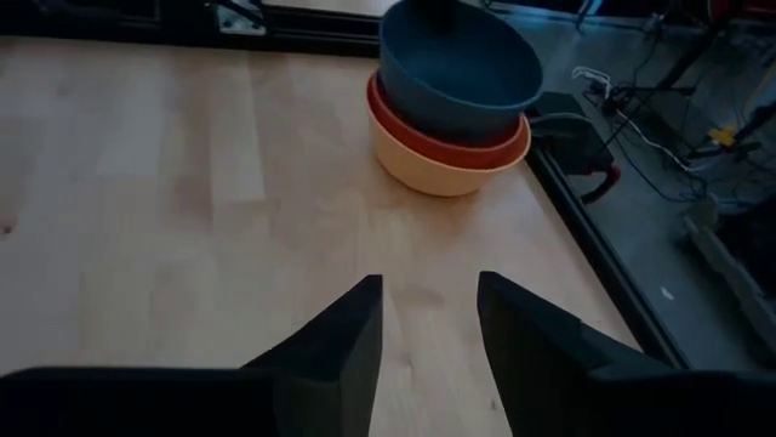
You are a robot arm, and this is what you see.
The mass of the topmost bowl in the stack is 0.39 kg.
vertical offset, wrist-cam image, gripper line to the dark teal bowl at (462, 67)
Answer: 0.062 m up
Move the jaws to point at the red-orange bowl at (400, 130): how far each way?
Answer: 0.002 m to the left; 0.007 m up
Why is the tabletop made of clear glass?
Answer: It is not glass; it appears to be wood.
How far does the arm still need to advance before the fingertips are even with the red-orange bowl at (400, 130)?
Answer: approx. 0.267 m
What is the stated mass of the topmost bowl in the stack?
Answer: 0.39 kg
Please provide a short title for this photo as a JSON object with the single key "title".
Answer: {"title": "Stacked Bowls at the Edge of a Wooden Table"}
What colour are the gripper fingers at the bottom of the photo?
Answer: The gripper fingers are black.
